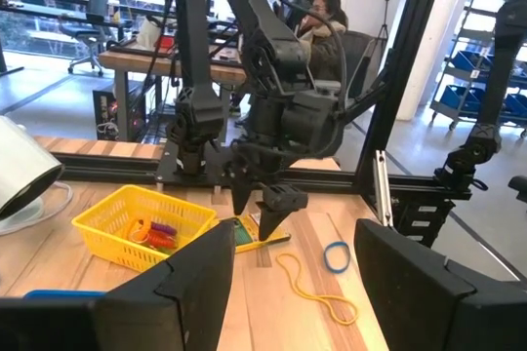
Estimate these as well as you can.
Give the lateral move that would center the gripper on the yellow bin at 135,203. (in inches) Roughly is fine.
Should be 9 in left.

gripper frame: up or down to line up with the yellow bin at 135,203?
It's down in the gripper's frame.

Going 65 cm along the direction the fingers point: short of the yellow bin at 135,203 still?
No

